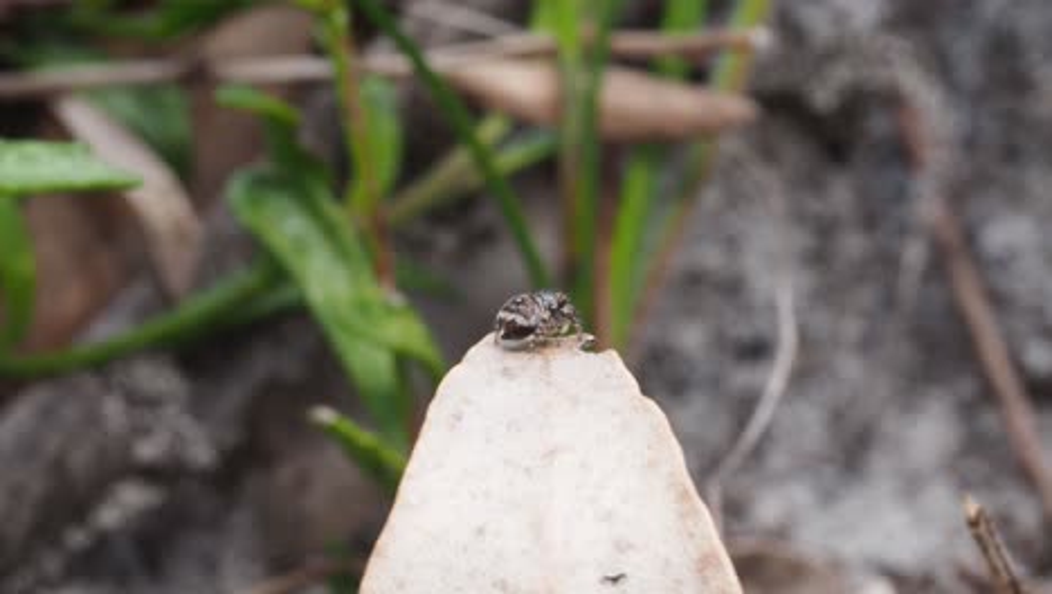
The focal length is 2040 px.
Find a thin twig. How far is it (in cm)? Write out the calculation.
Position in the image: (765, 399)
Edges: (715, 523), (792, 284)
Apparent size = √((792 - 715)² + (523 - 284)²) = 251 px
Physical size ≈ 1.7 cm
Depth = focal length × physical size / apparent size = 2040 × 1.7 / 251 = 13.8 cm
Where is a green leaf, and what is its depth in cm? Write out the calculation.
Position in the image: (336, 286)
Edges: (261, 167), (405, 444)
Apparent size = √((405 - 261)² + (444 - 167)²) = 312 px
Physical size ≈ 2.0 cm
Depth = focal length × physical size / apparent size = 2040 × 2.0 / 312 = 13.1 cm
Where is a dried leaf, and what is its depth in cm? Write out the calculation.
Position in the image: (617, 100)
Edges: (448, 77), (754, 118)
Apparent size = √((754 - 448)² + (118 - 77)²) = 309 px
Physical size ≈ 2.4 cm
Depth = focal length × physical size / apparent size = 2040 × 2.4 / 309 = 15.8 cm
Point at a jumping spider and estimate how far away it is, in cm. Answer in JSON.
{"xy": [536, 320], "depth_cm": 10.0}
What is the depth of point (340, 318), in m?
0.131
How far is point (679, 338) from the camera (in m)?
0.155
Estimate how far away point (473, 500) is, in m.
0.094
